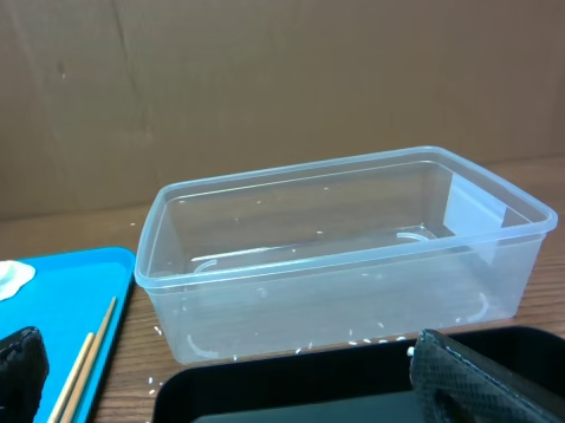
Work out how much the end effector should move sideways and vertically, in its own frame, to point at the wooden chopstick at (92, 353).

left by 5 inches, then down by 8 inches

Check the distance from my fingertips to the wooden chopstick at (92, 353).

about 12 inches

